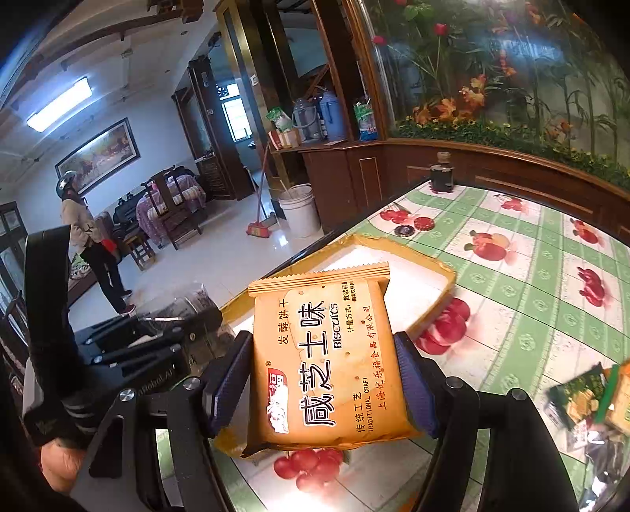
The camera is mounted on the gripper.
> how far apart the point near (440, 173) and the orange biscuit pack near (326, 354)
Give it in metres. Use a full sentence.
The real-world distance between the point near (440, 173) and the orange biscuit pack near (326, 354) is approximately 0.54 m.
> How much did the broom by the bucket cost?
I can't tell the broom's price from a photo.
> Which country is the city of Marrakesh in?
Morocco
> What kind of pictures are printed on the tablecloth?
Red fruit
> Does the orange biscuit pack near (326, 354) or the point near (440, 173) sit farther from the camera? Use a full sentence.
Of the two, the orange biscuit pack near (326, 354) and the point near (440, 173), the farther is the point near (440, 173).
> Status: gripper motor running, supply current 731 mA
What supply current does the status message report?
The reported supply current is 731 mA.
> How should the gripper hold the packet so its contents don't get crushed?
Gently, with light even pressure
